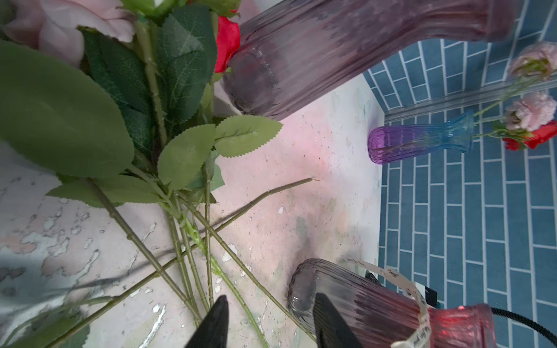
If a box is put right beside the pink bloom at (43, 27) on its left-hand side in the picture, is it horizontally closer to the vase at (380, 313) than the pink bloom is?
no
If a tape measure were stretched from the vase to the pink bloom, which way would it unroll in the image, right or left?
left
If depth is the z coordinate along the optical axis, pointing away from the lens, is the depth of the vase lower than that of the pink bloom?
no
Printing this photo line by line beginning at the top, would the pink bloom start printing earlier than the vase?
yes
